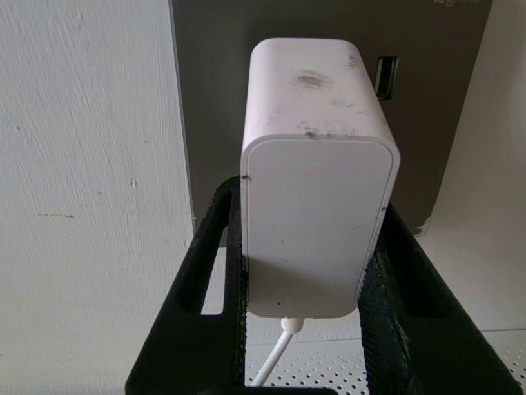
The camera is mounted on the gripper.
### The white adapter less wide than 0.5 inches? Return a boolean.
False

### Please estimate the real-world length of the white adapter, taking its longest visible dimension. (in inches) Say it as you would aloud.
Three inches

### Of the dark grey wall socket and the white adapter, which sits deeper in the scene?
The dark grey wall socket

